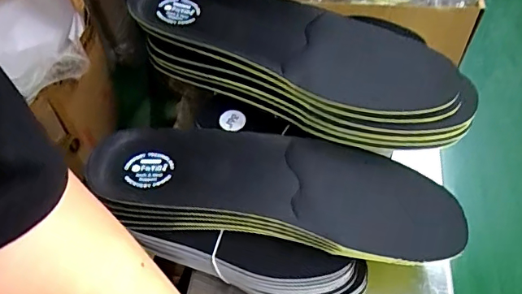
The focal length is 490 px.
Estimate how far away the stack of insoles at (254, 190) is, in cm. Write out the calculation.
Opposite edges: (85, 166), (465, 216)
Real size ≈ 31.6 cm
Size in pixels = √((465 − 85)² + (216 − 166)²) = 383 px
Distance from the camera = focal length × real size / size in pixels = 490 × 31.6 / 383 = 40.4 cm
